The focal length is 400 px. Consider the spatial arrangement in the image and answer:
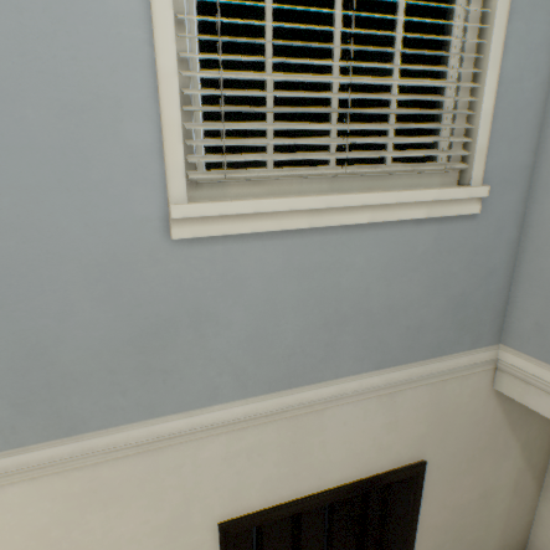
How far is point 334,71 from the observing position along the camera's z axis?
1.49m

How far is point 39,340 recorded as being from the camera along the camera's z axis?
1.21 m

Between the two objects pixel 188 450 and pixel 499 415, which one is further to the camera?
pixel 499 415

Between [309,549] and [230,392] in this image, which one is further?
[309,549]

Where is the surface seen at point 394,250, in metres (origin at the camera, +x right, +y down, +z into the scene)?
(0.48, -0.09, 1.68)

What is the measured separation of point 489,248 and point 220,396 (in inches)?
54.0

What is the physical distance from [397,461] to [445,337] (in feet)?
2.24

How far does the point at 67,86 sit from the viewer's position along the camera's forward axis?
3.60ft

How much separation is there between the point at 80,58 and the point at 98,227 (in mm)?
460

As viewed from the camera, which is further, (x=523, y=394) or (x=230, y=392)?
(x=523, y=394)

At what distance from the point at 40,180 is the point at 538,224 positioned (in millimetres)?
1982

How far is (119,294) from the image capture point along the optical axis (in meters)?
1.28

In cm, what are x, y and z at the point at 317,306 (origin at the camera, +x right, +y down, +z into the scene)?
(16, 13, 160)

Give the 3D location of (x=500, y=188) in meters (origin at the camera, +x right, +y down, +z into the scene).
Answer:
(0.96, -0.37, 1.83)

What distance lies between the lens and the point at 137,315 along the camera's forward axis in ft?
4.32

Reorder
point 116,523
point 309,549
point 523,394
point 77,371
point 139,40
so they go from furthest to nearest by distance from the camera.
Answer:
1. point 309,549
2. point 523,394
3. point 116,523
4. point 77,371
5. point 139,40

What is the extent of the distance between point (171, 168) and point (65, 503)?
4.17 ft

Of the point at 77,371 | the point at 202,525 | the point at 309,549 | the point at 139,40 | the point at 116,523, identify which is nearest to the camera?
the point at 139,40

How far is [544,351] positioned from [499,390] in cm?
34

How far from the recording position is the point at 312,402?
169cm

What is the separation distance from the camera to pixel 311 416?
5.65ft

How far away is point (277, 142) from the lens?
1395mm

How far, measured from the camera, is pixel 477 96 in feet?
5.52
